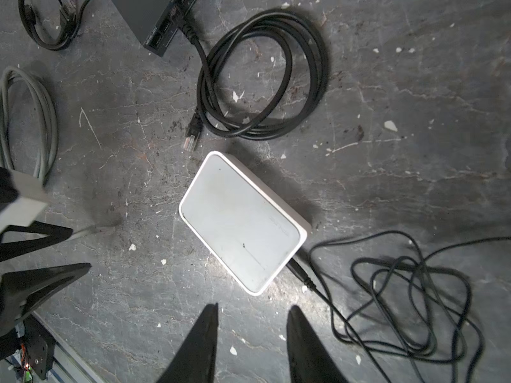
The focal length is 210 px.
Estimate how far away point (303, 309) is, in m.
0.18
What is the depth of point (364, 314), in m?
0.16
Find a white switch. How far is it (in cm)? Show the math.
Location: (243, 221)
Edges: (192, 181), (285, 264)
Size in pixels = √((285 − 192)² + (264 − 181)²) = 125 px
Physical size ≈ 10.3 cm
Distance from the camera = focal length × physical size ÷ size in pixels = 210 × 10.3 ÷ 125 = 17.3 cm
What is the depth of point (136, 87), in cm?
24.7
